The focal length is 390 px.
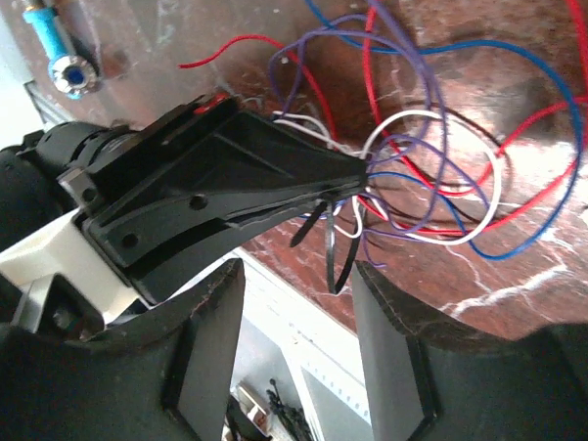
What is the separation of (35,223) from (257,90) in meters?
0.15

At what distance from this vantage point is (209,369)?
0.09 meters

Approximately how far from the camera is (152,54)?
30.5 centimetres

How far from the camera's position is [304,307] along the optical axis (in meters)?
0.35

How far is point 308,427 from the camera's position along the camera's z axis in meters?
0.53

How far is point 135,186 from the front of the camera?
17.7 cm

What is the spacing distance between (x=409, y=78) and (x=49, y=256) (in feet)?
0.55

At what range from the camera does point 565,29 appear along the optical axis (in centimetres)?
11.9

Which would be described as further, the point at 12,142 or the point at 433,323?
the point at 12,142

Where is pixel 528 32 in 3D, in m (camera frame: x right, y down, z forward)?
(0.079, -0.063, 0.126)

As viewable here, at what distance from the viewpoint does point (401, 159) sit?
190 millimetres

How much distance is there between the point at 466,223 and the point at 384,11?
4.05 inches

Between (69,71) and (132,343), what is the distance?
41.0cm

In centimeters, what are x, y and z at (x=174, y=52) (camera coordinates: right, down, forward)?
(-8.8, -12.3, 28.1)

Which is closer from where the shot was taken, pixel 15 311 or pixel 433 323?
pixel 433 323

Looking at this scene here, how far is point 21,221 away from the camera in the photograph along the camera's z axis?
0.21 m

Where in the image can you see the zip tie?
(339, 245)
